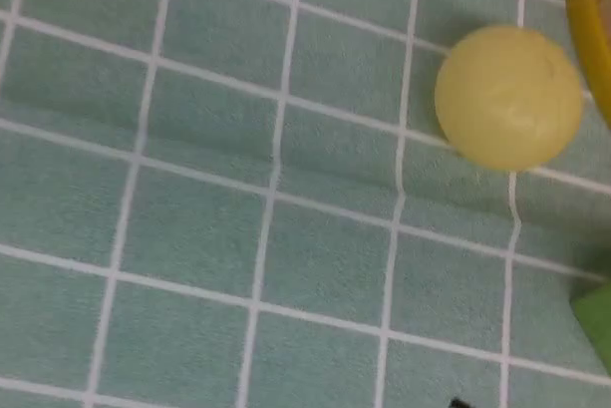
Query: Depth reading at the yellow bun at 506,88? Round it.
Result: approximately 0.31 meters
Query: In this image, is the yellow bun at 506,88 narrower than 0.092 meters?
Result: yes
